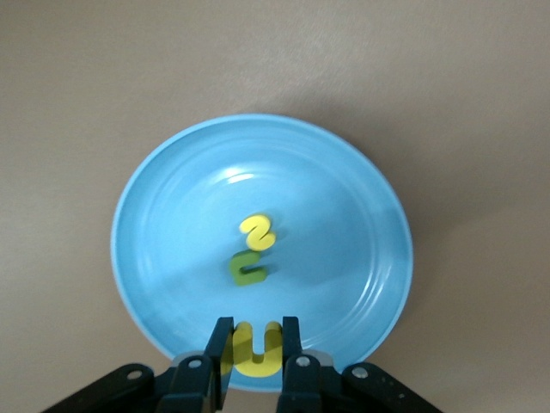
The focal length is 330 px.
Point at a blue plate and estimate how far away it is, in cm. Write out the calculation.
Pixel: (339, 260)
Edge pixels: (113, 228), (411, 249)
Apparent span = sqrt((411 - 113)**2 + (249 - 228)**2) = 299 px
True span ~ 19.1 cm
Distance from the camera = focal length * true span / apparent span = 330 * 19.1 / 299 = 21.1 cm
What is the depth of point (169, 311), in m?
0.24
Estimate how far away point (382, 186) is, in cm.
19.6
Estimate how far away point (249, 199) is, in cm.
22.0
